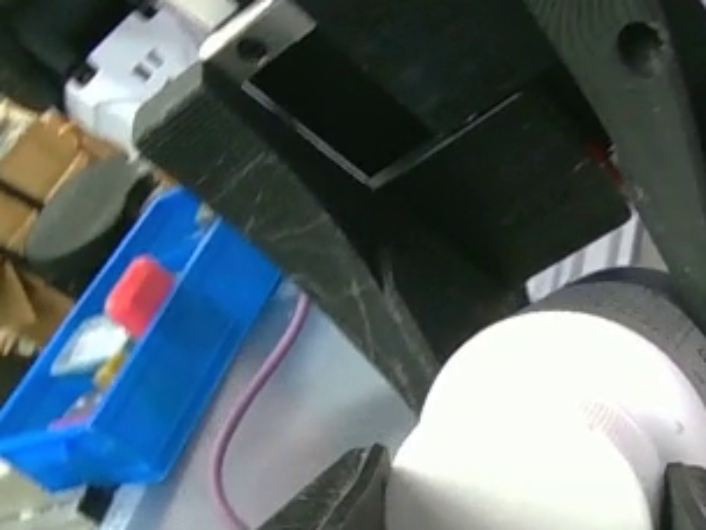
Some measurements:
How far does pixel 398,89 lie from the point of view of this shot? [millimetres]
Looks like 207 mm.
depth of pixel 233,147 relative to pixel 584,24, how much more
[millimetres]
Depth difference is 28 mm.
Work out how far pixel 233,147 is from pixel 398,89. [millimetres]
It's about 35 mm.
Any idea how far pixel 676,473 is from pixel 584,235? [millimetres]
Best guess: 116 mm.
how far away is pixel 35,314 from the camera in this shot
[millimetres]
Roughly 3256 mm from the viewpoint.
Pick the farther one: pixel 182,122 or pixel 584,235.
I think pixel 584,235.
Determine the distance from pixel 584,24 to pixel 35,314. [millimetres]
3240 mm or so.
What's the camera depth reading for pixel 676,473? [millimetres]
127 mm or so.
